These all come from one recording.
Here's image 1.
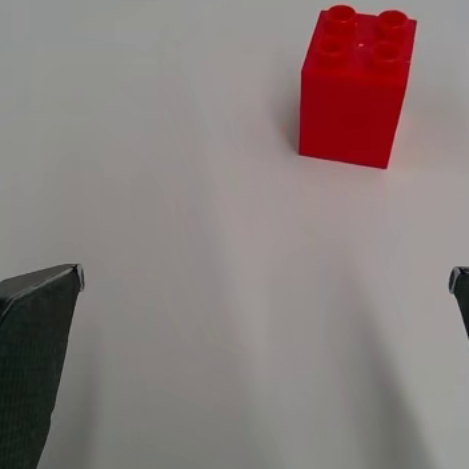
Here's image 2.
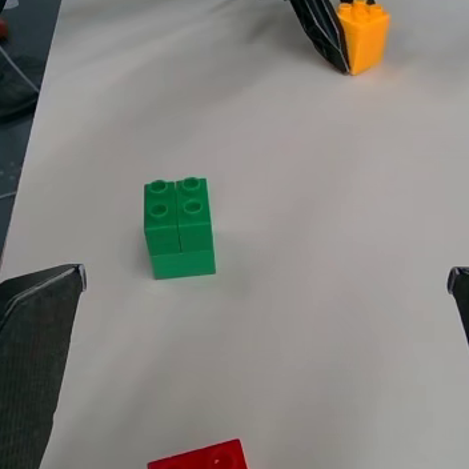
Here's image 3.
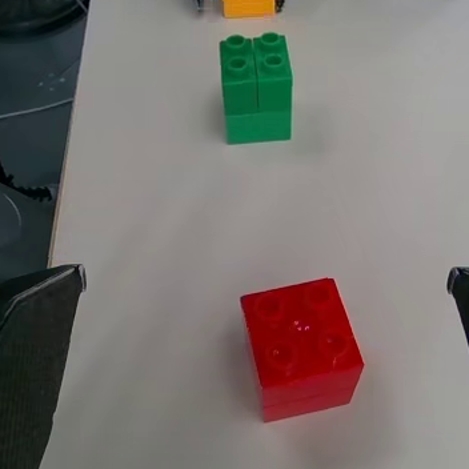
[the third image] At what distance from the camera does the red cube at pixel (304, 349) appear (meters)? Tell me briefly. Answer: Depth: 0.148 metres.
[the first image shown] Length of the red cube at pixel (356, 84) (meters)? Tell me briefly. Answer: Maybe 0.047 metres.
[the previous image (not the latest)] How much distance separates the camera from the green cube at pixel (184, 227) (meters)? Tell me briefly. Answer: Depth: 0.229 metres.
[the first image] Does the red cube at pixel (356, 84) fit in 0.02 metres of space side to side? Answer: no
